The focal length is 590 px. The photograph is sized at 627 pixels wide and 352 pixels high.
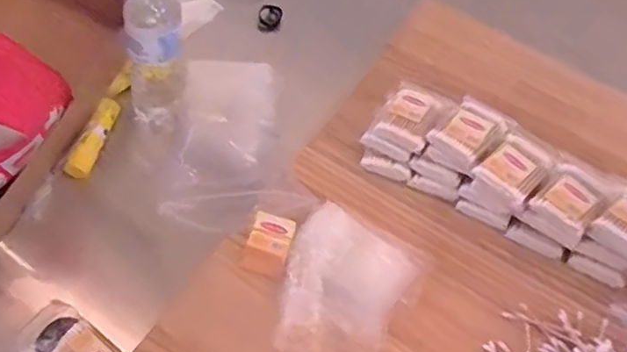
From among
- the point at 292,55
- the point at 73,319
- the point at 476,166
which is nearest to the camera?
the point at 73,319

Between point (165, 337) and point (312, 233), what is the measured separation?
185 mm

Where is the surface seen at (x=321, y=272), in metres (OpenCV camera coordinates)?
(0.006, 0.100, 0.616)

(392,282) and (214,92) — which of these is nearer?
(392,282)

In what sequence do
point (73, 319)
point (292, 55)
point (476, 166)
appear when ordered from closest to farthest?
point (73, 319)
point (476, 166)
point (292, 55)

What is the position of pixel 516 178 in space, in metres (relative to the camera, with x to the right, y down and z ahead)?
(0.210, 0.004, 0.671)

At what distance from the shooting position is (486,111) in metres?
0.715

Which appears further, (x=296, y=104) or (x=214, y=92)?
(x=296, y=104)

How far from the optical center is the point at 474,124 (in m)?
0.702

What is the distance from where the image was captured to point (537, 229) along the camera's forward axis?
676 mm

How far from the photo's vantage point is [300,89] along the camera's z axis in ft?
3.579

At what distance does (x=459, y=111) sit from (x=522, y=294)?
217 millimetres

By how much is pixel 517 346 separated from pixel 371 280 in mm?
161

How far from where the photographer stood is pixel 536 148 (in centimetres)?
70.9

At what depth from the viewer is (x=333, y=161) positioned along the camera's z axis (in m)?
0.729

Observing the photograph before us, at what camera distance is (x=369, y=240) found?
630mm

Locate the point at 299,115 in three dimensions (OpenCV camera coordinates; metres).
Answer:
(-0.032, -0.111, 1.107)

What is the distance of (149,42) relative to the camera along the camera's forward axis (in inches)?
25.86

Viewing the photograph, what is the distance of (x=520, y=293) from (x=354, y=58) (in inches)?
21.56

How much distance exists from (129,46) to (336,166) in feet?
0.929

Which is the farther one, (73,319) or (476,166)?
(476,166)

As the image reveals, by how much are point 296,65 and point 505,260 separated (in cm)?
52.3

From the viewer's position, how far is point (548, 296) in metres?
0.693
